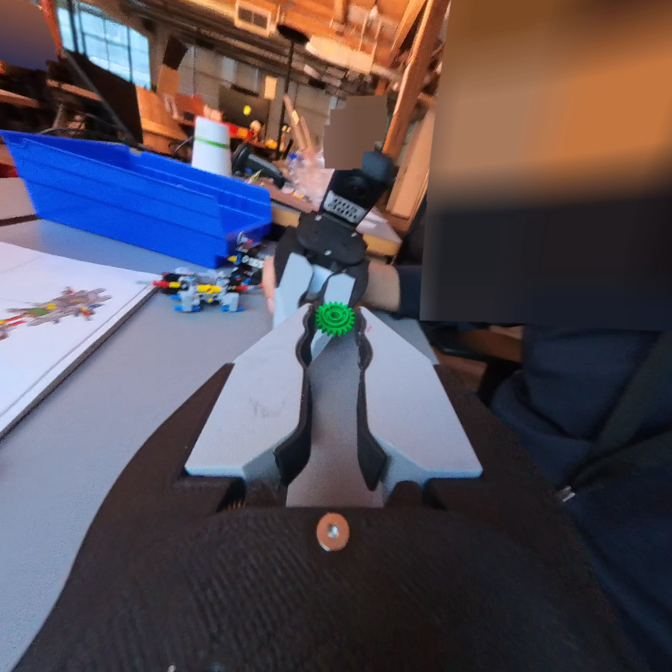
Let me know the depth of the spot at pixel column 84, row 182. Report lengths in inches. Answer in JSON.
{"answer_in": 14.5}
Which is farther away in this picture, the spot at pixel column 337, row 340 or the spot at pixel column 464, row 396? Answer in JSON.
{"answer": "spot at pixel column 337, row 340"}
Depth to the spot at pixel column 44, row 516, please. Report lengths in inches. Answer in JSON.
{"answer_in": 5.3}
